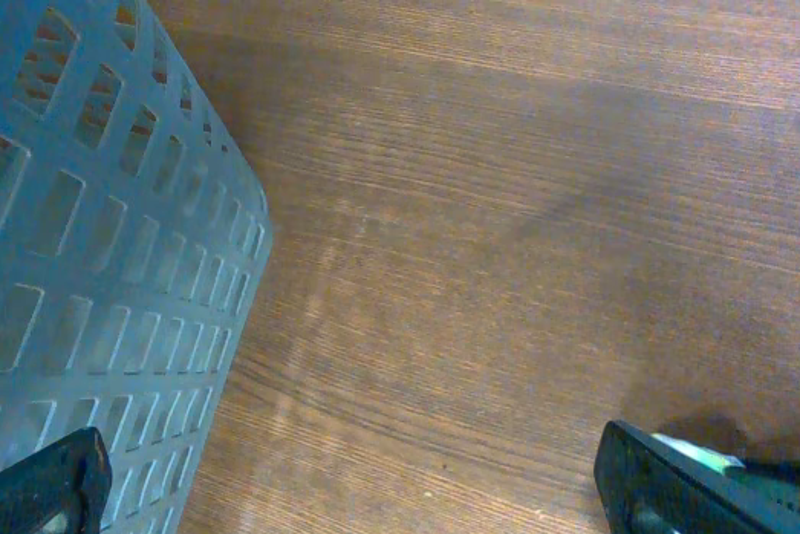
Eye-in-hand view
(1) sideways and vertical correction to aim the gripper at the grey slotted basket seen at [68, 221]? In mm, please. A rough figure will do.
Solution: left 92, then up 19
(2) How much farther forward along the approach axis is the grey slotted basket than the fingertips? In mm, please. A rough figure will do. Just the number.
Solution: 78
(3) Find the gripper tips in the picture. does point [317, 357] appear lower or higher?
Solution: higher
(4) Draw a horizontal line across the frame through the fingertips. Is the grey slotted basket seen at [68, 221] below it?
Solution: no
